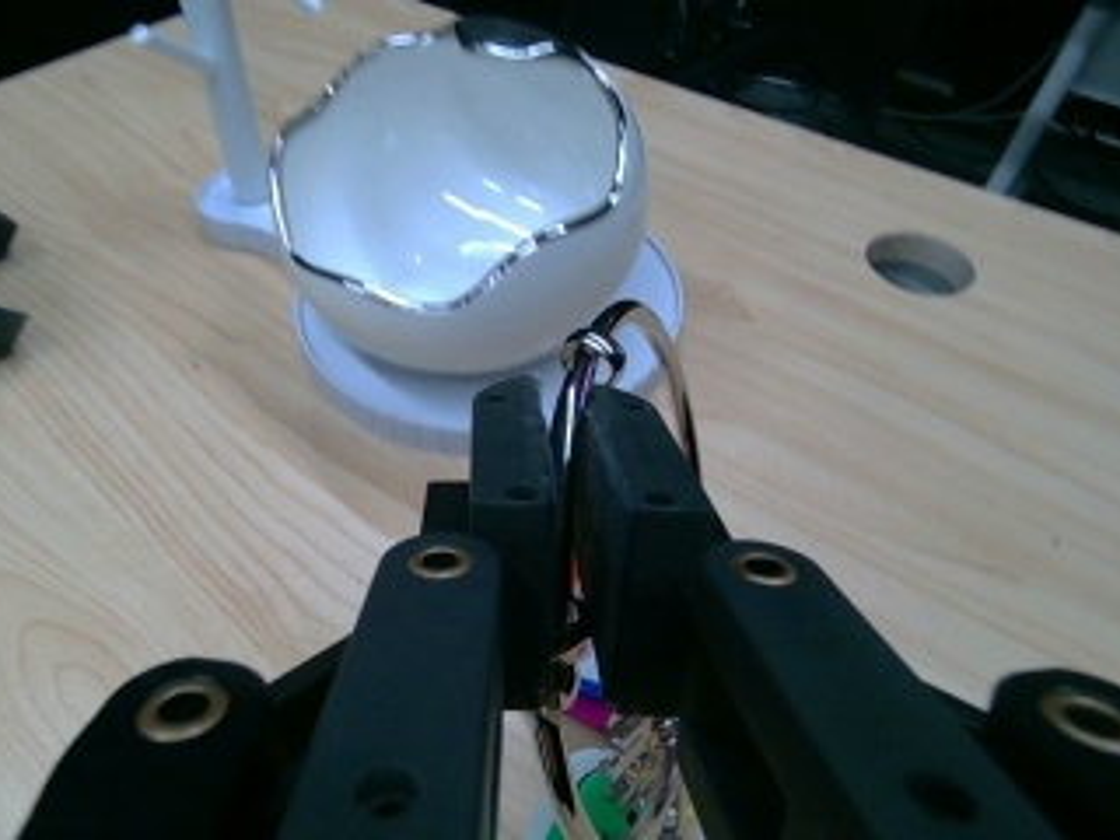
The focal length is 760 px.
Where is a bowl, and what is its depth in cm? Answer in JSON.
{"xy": [456, 166], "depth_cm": 32.8}
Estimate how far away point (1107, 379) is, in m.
0.31
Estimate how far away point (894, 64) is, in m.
1.39
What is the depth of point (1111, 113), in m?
1.63
